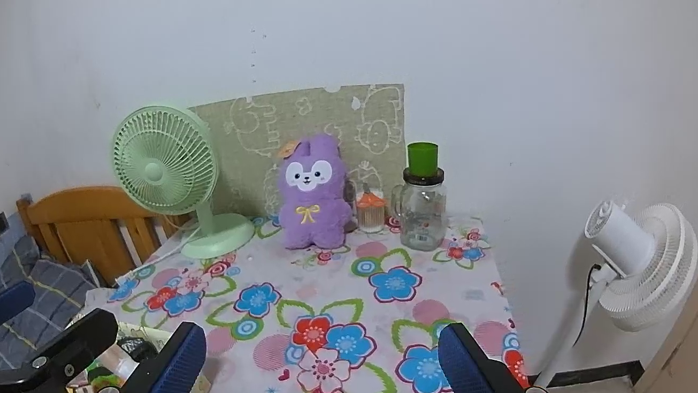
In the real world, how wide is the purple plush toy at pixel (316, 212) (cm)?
Around 12.0 cm.
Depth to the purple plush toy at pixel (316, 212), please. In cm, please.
Around 60.0 cm.
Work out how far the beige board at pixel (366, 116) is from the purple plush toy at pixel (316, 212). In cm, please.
Around 21.8 cm.
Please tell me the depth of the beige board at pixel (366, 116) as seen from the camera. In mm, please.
Around 617 mm.
